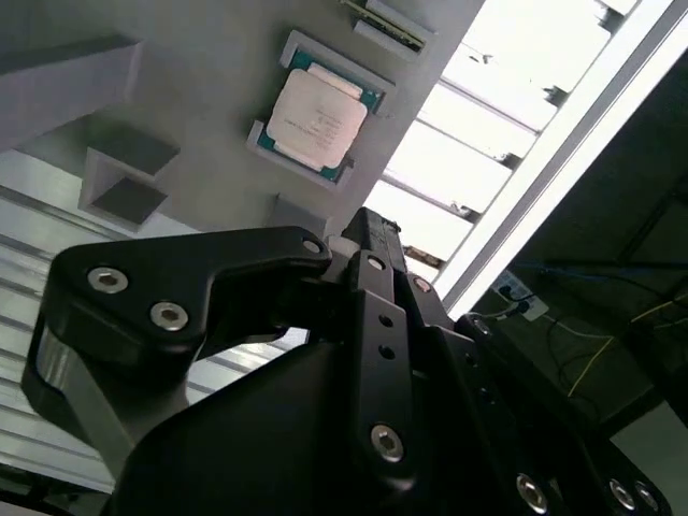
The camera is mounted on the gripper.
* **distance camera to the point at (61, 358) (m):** 0.071
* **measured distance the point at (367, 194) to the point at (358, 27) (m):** 0.093
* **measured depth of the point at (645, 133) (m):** 1.013
